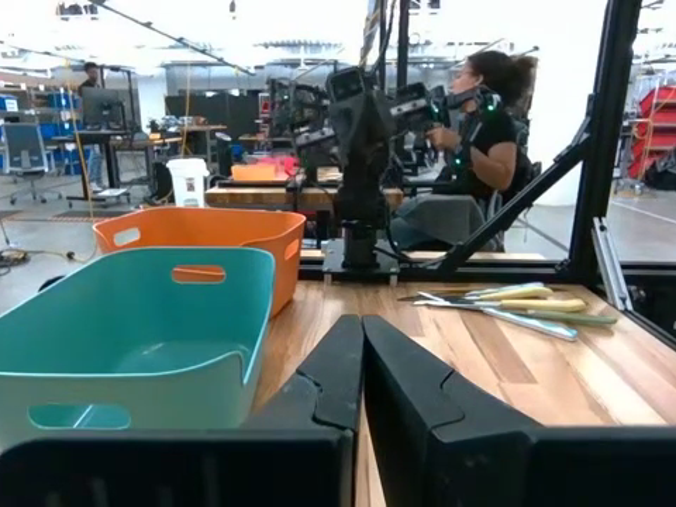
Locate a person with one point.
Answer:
(486, 134)

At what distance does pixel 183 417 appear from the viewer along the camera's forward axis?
0.990ft

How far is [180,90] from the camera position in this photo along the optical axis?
5.11 m

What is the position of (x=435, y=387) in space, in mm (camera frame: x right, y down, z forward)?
(15, 20, 69)

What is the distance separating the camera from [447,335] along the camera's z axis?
571mm

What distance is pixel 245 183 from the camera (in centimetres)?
195.3

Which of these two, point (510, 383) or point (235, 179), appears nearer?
point (510, 383)

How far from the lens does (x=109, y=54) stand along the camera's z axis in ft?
16.04

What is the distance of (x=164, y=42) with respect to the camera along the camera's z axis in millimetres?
4875

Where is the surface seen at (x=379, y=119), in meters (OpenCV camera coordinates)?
(0.051, -0.168, 0.572)

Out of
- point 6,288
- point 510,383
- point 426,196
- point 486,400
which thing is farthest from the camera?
point 6,288

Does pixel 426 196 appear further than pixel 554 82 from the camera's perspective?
No

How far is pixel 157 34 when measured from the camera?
4813mm

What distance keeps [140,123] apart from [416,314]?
5.41 meters

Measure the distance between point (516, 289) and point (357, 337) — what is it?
0.68 meters

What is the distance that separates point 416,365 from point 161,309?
495mm

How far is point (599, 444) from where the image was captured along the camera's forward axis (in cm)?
3.5

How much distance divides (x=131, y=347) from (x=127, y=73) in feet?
17.42
